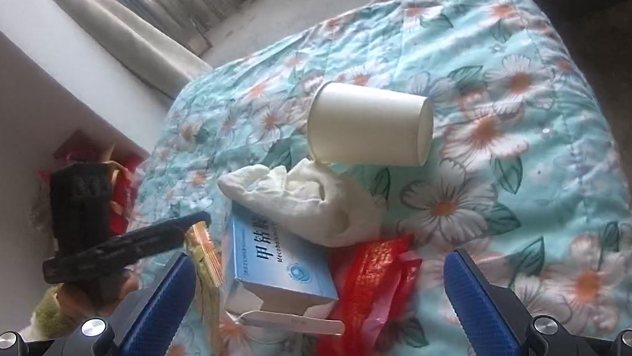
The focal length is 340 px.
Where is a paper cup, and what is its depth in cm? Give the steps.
Location: (356, 126)
Edges: (366, 163), (373, 88)
Apparent span = √((373 - 366)² + (163 - 88)²) = 75 px
Physical span ≈ 5.9 cm
Distance = focal length × physical span / apparent span = 340 × 5.9 / 75 = 26.7 cm
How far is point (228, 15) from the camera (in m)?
2.371
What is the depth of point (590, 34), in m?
0.766
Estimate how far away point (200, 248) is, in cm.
26.8
